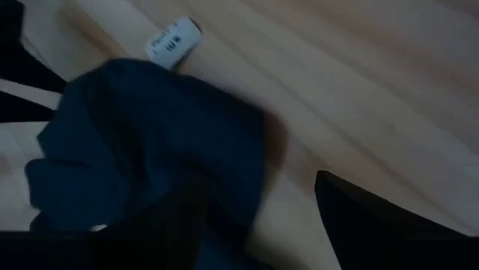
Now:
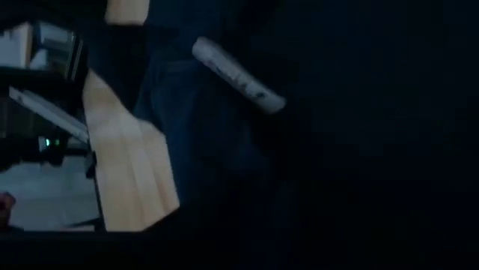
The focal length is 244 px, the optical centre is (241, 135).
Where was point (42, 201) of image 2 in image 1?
out of view
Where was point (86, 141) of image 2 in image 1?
out of view
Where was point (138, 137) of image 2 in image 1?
hidden
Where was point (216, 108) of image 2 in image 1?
[108, 155]
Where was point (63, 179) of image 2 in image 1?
out of view
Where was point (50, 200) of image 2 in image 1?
out of view
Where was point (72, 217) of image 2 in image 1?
out of view
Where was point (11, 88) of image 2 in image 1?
out of view
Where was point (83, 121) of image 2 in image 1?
out of view
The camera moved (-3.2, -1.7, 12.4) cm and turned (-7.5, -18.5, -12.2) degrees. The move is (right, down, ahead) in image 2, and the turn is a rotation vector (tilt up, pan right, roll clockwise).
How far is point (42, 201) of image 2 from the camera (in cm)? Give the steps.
Match in image 1: out of view, so can't triangulate
Estimated depth ~ 171.2 cm
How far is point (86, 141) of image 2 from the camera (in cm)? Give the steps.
Match in image 1: out of view, so can't triangulate
Estimated depth ~ 46.1 cm
